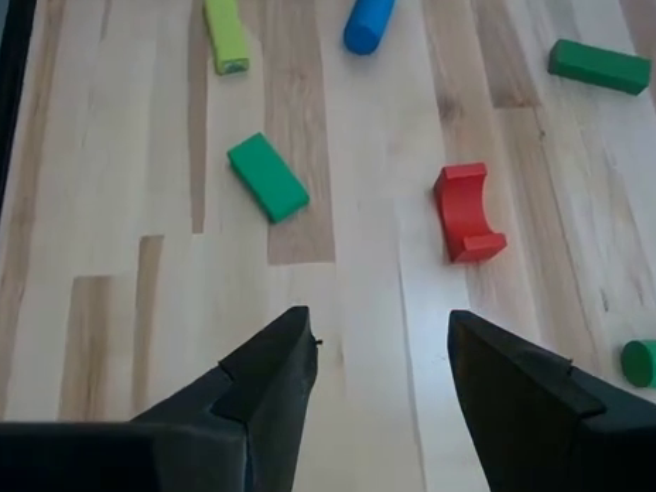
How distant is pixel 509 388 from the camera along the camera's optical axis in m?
0.073

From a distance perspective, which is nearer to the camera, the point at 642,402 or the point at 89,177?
the point at 642,402

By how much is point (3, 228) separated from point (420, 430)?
310 mm

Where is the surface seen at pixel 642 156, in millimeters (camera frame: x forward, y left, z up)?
(339, -239, 68)

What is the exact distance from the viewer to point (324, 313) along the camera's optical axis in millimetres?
301

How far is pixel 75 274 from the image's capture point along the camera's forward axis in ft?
1.012

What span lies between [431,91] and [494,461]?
32.4 centimetres

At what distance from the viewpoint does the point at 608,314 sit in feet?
0.988

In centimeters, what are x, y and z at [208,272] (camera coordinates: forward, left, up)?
(31.0, 8.0, -1.8)

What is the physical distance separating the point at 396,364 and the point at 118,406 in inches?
6.86

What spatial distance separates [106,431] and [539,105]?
1.268ft

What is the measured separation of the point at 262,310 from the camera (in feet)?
0.990

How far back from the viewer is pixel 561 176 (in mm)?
334

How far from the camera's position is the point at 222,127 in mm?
345

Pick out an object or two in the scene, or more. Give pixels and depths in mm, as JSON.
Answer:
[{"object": "red arch", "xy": [467, 211], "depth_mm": 313}]

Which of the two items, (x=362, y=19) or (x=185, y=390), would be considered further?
(x=362, y=19)

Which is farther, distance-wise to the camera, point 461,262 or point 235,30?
point 235,30

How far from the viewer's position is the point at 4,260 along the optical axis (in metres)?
0.311
